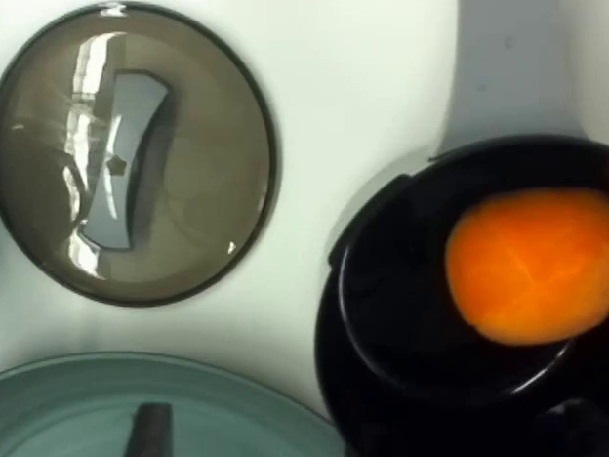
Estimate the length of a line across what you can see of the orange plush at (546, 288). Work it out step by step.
Actual size ≈ 5.0 cm
Opposite edges: (532, 191), (554, 341)
Size in pixels = sqrt((554 - 532)^2 + (341 - 191)^2) = 152 px
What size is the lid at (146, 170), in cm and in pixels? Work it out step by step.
Actual size ≈ 11.2 cm
Opposite edges: (24, 48), (236, 260)
Size in pixels = sqrt((236 - 24)^2 + (260 - 48)^2) = 300 px
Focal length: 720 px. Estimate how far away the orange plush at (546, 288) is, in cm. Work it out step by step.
Distance from the camera = focal length * actual size / size in pixels = 720 * 5.0 / 152 = 23.7 cm
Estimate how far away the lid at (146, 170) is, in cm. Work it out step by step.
Distance from the camera = focal length * actual size / size in pixels = 720 * 11.2 / 300 = 26.9 cm
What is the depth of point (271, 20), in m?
0.257
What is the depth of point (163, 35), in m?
0.261
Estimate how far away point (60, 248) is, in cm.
28.9
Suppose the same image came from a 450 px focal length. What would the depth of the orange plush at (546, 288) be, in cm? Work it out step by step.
Distance from the camera = focal length * actual size / size in pixels = 450 * 5.0 / 152 = 14.8 cm
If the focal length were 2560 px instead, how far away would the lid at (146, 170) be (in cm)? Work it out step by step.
Distance from the camera = focal length * actual size / size in pixels = 2560 * 11.2 / 300 = 95.6 cm
